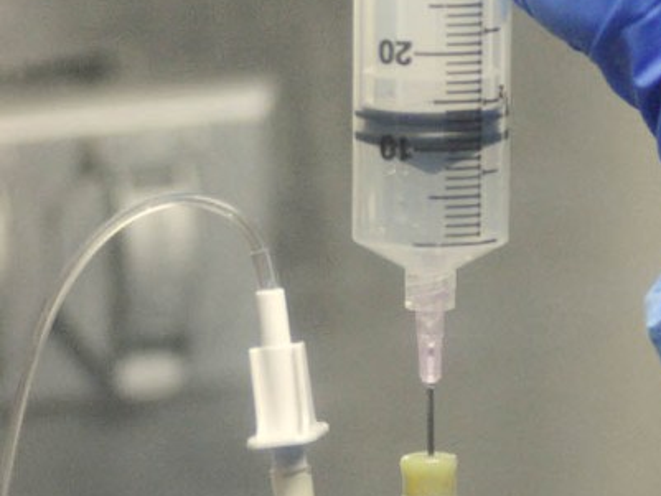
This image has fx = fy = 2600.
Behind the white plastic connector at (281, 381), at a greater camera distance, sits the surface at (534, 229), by 0.12 m.
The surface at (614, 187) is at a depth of 0.55 m.
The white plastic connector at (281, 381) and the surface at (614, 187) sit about 0.14 m from each other.
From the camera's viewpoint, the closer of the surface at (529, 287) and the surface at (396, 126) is the surface at (396, 126).
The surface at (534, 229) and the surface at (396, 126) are 0.11 m apart.
